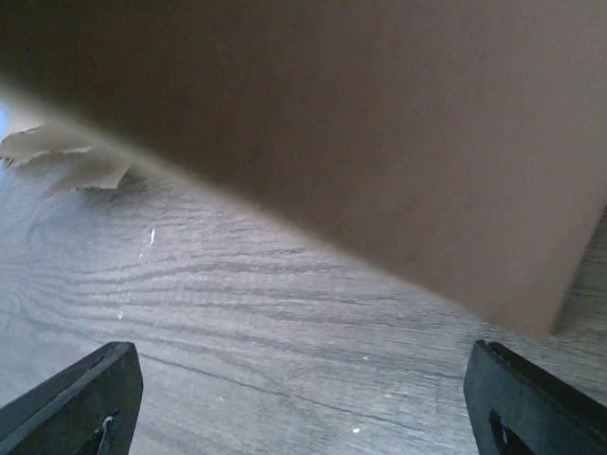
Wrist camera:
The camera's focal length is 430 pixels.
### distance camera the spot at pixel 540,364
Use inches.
6 inches

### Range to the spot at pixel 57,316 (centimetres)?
39 centimetres

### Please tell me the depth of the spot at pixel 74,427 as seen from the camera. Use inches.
3 inches

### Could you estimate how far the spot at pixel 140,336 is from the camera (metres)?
0.30 metres

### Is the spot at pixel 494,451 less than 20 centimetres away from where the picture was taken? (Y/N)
Y

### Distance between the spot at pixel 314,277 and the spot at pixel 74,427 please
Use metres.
0.15 metres

